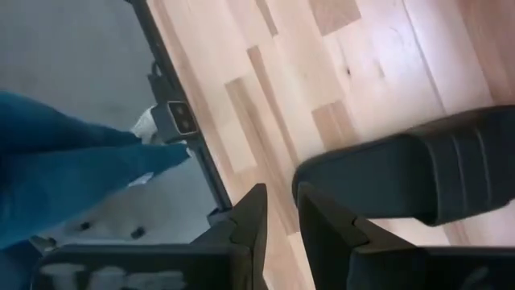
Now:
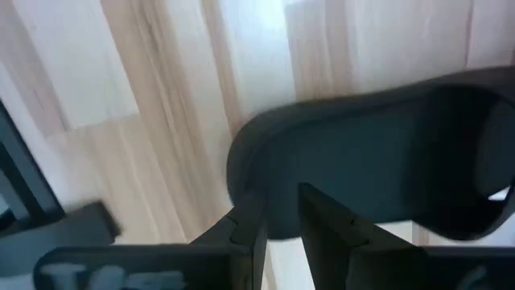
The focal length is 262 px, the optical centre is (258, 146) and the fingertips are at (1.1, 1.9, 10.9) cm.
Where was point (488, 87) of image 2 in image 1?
[419, 135]
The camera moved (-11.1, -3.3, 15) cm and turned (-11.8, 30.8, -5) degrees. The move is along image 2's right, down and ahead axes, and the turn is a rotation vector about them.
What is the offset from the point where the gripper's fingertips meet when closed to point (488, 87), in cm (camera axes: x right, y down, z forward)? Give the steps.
Same point in image 1: (419, 135)
Lens distortion: small
Without the rotation = (419, 135) rotated by (11.8, -30.8, 5) degrees = (265, 91)
Shift in x = 265 - 488 = -223 px
Pixels from centre = 265 - 258 = 7 px
Depth = (focal length * move right - pixels from centre * move ahead) / shift = (262 * (-11.1) - 7 * 15) / (-223) = (-2908.2 - 105) / (-223) = -3013.2 / (-223) = 13.5 cm
Right of the camera ~ 12.0 cm
Down from the camera ~ -3.1 cm
From the fingertips = (right, down, depth) - fingertips = (12.0, -3.1, 13.5) - (1.1, 1.9, 10.9) = (10.9, -5.0, 2.6) cm
Between the fingers? no
